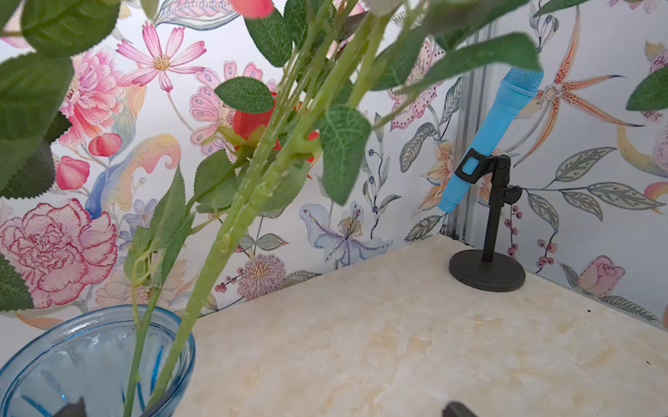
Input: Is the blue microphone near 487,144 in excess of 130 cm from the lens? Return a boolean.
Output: False
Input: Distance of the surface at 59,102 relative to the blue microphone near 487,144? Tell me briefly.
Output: ~60.3 cm
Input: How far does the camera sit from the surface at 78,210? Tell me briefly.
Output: Estimated at 41.7 cm.
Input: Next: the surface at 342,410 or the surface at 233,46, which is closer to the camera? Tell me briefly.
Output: The surface at 342,410, I think.
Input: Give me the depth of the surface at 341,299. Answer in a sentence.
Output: I'd say 60.5 cm.
